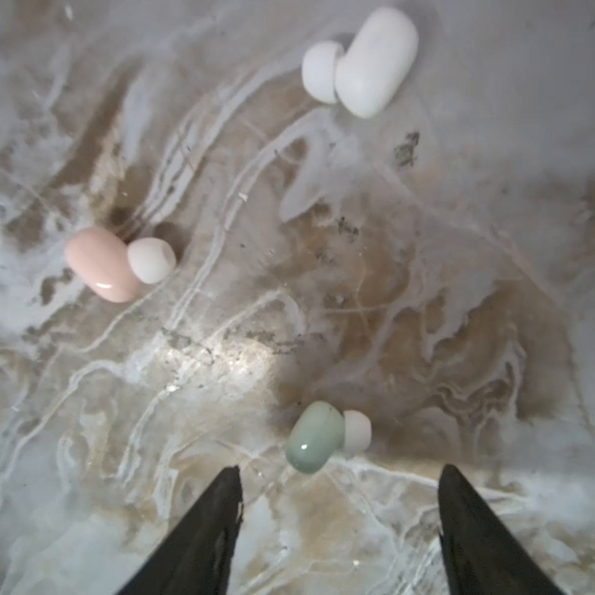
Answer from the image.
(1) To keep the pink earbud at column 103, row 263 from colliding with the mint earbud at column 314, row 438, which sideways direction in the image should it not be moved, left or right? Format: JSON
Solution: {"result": "right"}
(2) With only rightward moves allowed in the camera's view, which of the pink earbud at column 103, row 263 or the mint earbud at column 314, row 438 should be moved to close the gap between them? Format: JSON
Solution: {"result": "the pink earbud"}
